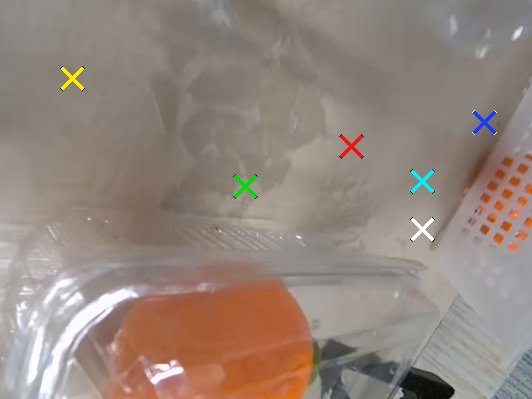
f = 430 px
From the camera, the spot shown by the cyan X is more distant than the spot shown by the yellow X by 192 millimetres.
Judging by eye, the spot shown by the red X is 232 millimetres from the camera.
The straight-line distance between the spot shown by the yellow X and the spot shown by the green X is 84 millimetres.
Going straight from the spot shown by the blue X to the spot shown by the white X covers 88 millimetres.
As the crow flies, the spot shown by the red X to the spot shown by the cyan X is 109 millimetres.
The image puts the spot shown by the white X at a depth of 364 millimetres.
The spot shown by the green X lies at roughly 191 millimetres from the camera.
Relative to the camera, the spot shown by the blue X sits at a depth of 341 millimetres.
